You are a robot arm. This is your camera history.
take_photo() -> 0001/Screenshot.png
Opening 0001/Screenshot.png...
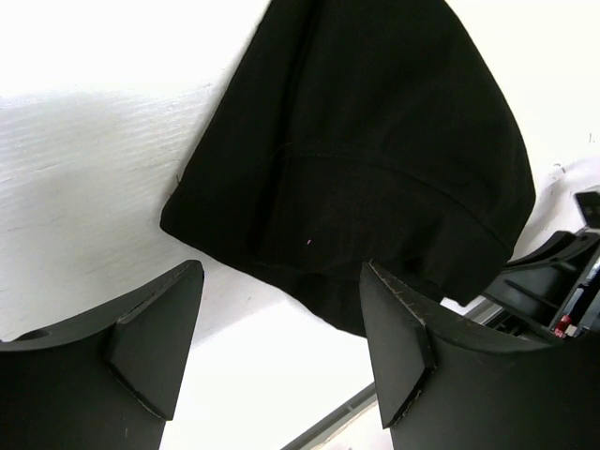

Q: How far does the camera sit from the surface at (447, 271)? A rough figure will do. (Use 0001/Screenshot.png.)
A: 12 inches
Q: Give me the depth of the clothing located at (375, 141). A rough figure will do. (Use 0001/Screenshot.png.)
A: 8 inches
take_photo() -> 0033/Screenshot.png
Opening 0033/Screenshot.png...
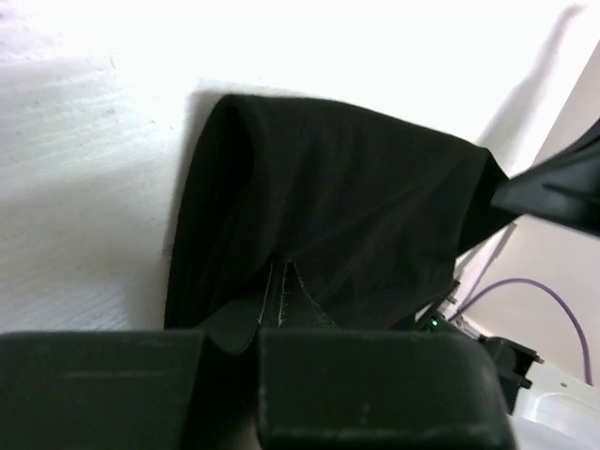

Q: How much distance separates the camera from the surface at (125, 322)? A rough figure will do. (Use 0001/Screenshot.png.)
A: 3 inches
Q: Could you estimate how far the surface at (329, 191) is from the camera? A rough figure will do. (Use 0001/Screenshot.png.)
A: 8 inches
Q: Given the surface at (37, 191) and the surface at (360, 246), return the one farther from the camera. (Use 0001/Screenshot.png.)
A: The surface at (360, 246)
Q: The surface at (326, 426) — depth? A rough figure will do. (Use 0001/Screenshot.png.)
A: 14 inches
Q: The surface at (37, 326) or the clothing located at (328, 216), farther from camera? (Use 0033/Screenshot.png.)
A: The clothing located at (328, 216)
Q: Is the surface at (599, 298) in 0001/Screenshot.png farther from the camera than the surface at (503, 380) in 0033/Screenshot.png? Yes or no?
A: No
